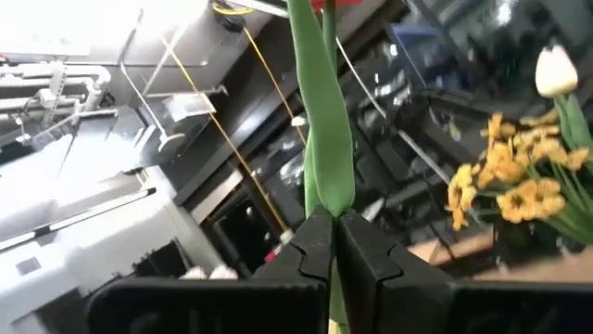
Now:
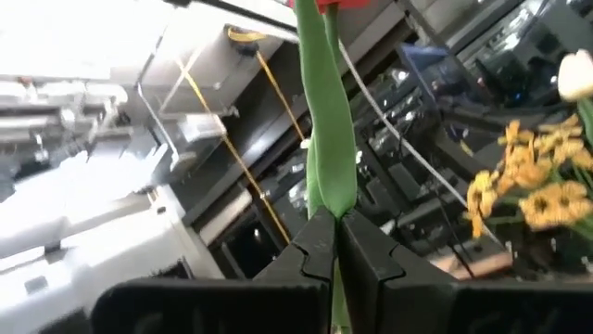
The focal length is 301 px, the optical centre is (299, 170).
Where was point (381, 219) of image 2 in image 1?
[371, 196]
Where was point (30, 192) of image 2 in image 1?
[14, 176]
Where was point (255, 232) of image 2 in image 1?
[247, 209]
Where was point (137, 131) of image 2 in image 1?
[122, 111]
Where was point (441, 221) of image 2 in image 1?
[427, 200]
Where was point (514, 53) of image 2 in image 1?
[506, 27]
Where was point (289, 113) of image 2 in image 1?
[278, 92]
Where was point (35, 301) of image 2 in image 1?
[30, 283]
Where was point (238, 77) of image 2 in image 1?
[225, 54]
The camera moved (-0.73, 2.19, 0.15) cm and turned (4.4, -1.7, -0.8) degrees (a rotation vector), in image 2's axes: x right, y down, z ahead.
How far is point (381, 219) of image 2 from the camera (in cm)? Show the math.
Same point in image 1: (371, 196)
Lens distortion: small
Without the rotation = (371, 196) rotated by (-4.4, 1.7, 0.8) degrees = (381, 221)
Disparity in y = 221 - 219 = 2 px, too small to triangulate
Depth ≈ 241.6 cm
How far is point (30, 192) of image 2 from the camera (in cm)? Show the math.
Same point in image 1: (14, 176)
Lens distortion: small
Without the rotation = (14, 176) rotated by (-4.4, 1.7, 0.8) degrees = (29, 195)
Disparity in y = 195 - 192 = 3 px, too small to triangulate
Depth ≈ 287.2 cm
